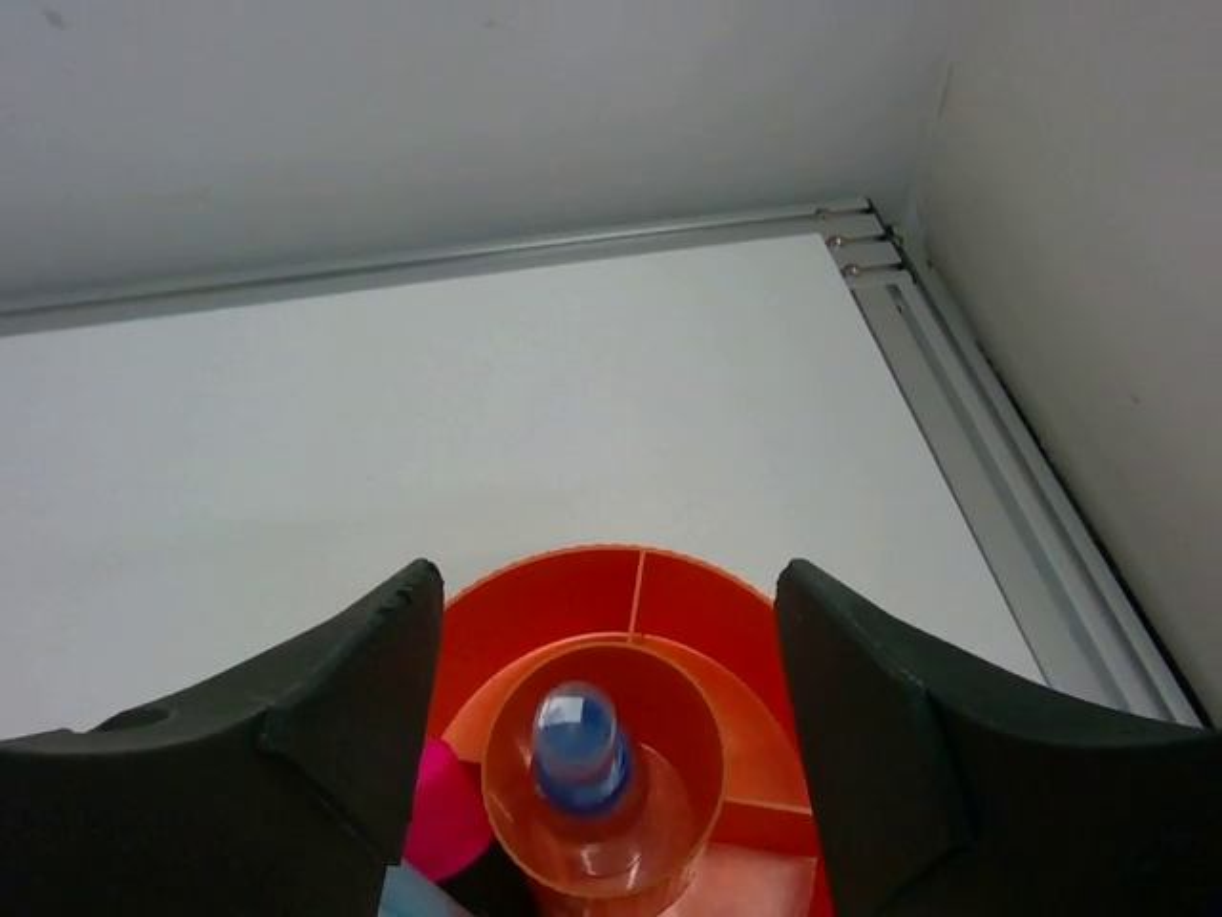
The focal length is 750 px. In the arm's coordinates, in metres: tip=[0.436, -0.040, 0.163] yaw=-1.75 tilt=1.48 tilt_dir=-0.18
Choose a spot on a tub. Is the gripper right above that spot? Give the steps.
Tub: at (707, 612)
Spot straight below the gripper: (622, 712)
Gap right in the image ≈ 0.029 m
Gap up in the image ≈ 0.044 m
Image right, in the arm's axes = (cos(yaw), sin(yaw)) = (cos(-1.75), sin(-1.75)) = (-0.178, -0.984)
Image up, in the arm's axes = (-sin(yaw), cos(yaw)) = (0.984, -0.178)
Move = gap right × image right + gap up × image up = 0.029 × (-0.178, -0.984) + 0.044 × (0.984, -0.178) = (0.038, -0.036) m
New position = tip + move = (0.436, -0.040) + (0.038, -0.036) = (0.474, -0.076) m
Length of the move = √(0.038² + (-0.036)²) = 0.052 m
Lined up (within 0.02 m)? 0.052 ≥ 0.02, so no
